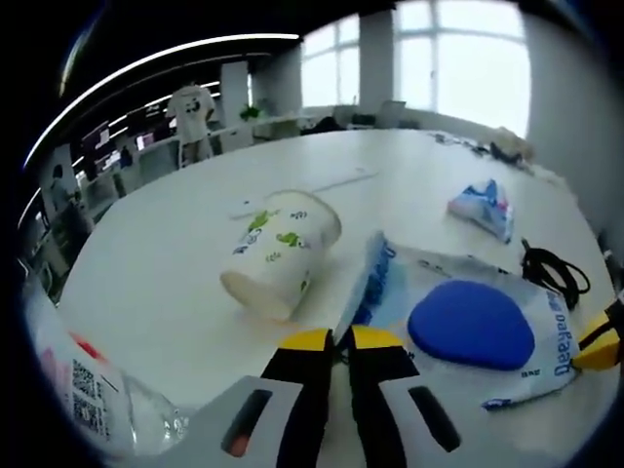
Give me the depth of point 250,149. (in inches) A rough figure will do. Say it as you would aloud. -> Twenty-six inches.
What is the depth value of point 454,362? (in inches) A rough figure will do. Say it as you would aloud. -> Four inches.
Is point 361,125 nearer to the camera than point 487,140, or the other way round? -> Point 487,140.
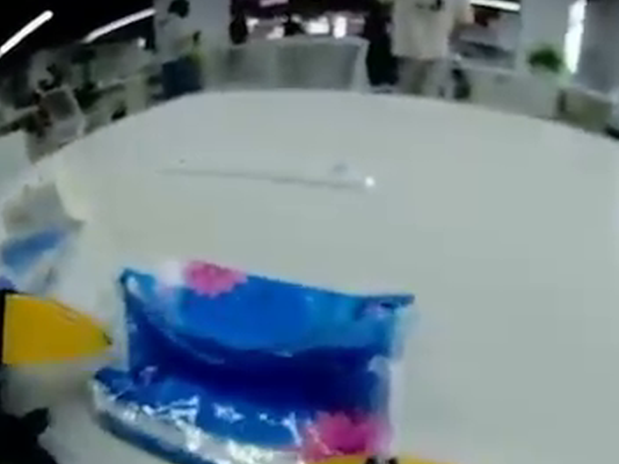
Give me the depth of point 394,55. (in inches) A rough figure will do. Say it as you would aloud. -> Ninety-one inches.
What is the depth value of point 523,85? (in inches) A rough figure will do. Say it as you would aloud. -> Ninety-seven inches.
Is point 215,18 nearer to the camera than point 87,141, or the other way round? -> Point 87,141.
